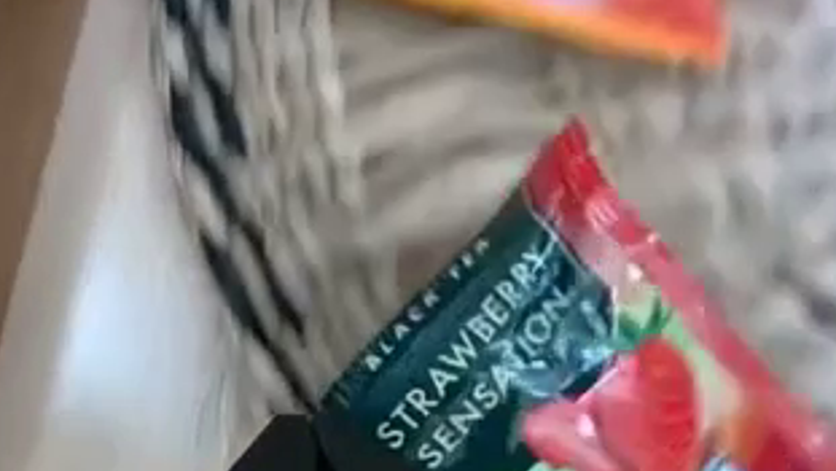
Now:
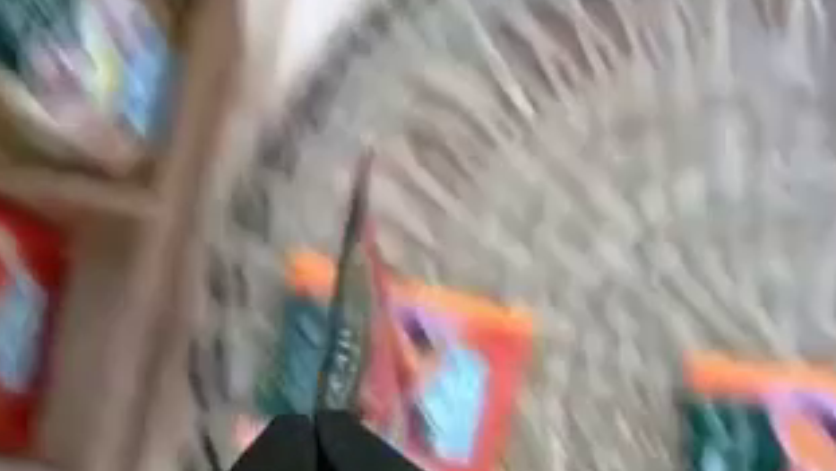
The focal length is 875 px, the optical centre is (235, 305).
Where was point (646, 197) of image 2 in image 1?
out of view
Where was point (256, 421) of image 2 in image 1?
out of view
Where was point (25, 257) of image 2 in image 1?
out of view
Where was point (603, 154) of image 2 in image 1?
out of view
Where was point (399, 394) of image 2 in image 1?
out of view
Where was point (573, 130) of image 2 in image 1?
out of view
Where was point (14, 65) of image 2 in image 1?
out of view
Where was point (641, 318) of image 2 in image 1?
out of view
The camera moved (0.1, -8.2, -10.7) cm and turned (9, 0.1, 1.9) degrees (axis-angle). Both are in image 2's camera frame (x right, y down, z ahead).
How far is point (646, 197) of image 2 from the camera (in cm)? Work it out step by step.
In image 1: out of view, so can't triangulate
Estimated depth ≈ 27.1 cm
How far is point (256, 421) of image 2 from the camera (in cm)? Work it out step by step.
In image 1: out of view, so can't triangulate
Estimated depth ≈ 25.9 cm
